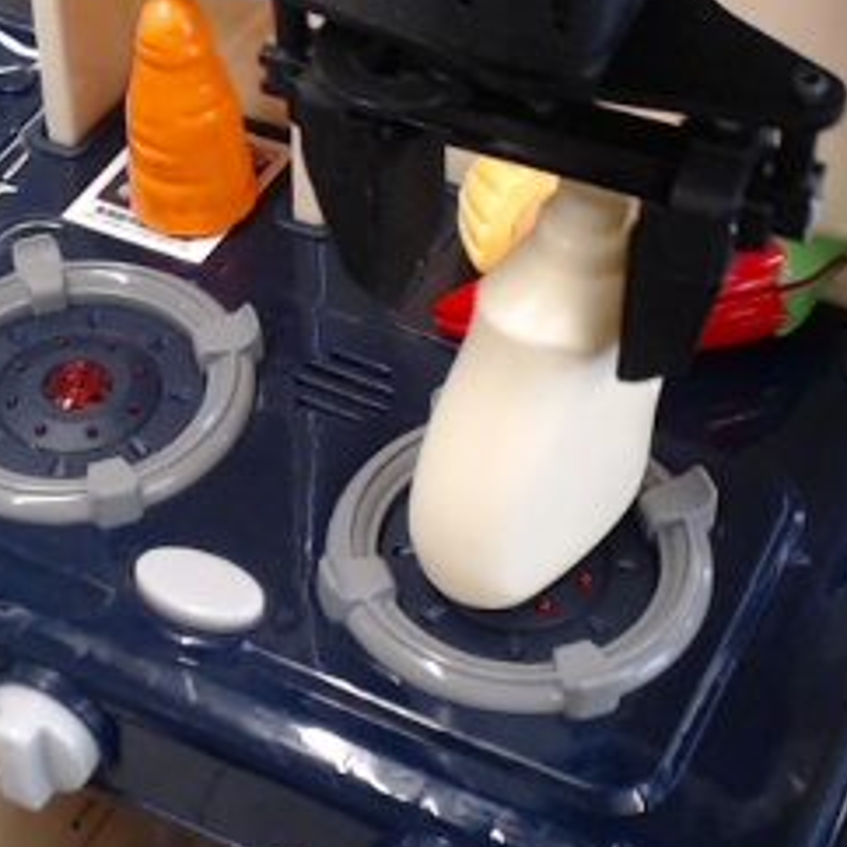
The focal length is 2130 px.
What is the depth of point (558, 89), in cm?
34.3
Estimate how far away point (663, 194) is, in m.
0.35
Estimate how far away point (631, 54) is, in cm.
34.4
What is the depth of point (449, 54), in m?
0.35
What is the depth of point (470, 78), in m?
0.37
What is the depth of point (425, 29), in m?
0.35
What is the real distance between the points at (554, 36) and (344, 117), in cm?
4.5
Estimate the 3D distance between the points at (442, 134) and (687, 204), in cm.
4.9
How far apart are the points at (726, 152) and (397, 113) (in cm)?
6.0
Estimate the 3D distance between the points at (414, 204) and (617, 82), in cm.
7.3
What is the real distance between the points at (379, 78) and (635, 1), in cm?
4.8
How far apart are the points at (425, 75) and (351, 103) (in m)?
0.01
